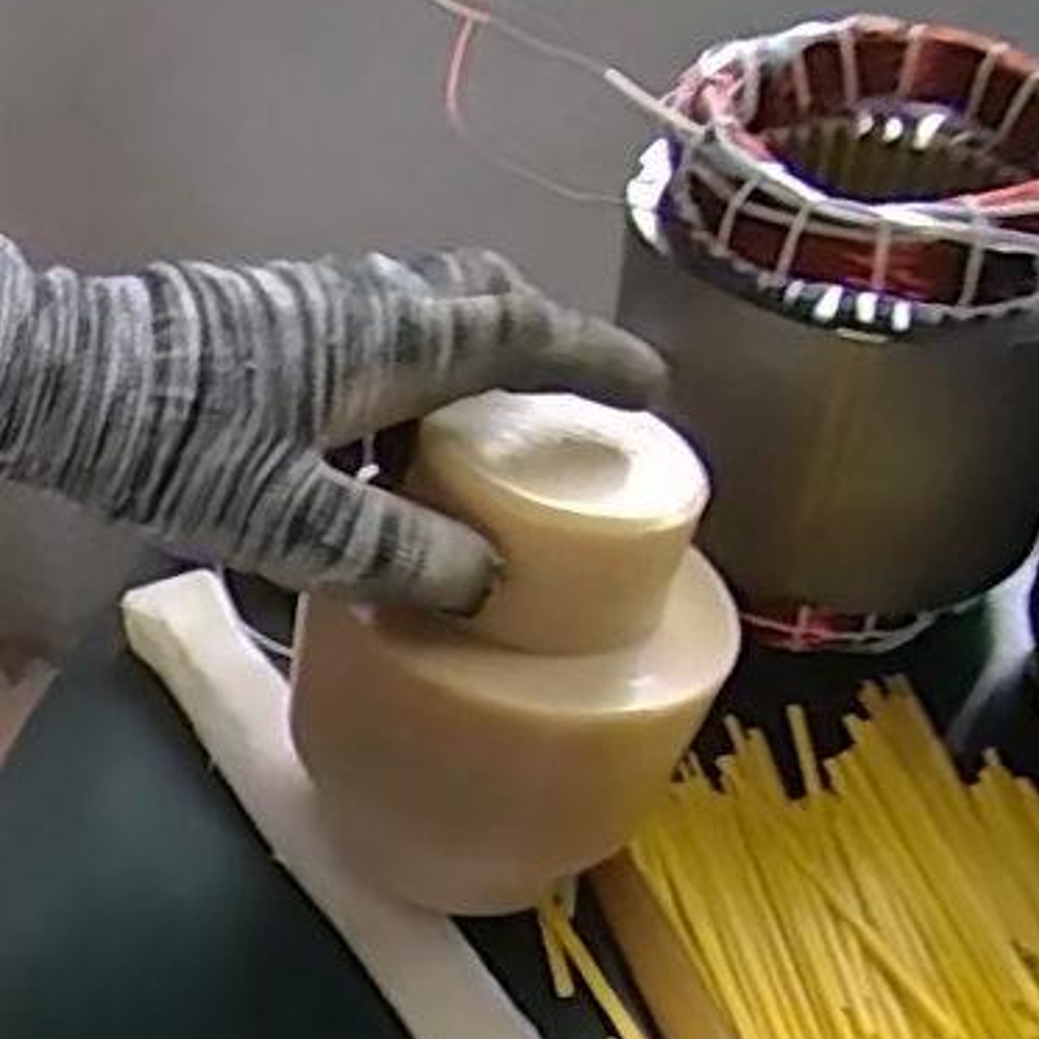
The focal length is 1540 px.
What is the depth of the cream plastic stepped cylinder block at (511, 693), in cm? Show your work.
Endpoints: (507, 393), (507, 916)
Physical size ~ 13.5 cm
Size in pixels = 916 - 393 = 523 px
Depth = focal length * physical size / size in pixels = 1540 * 13.5 / 523 = 39.8 cm
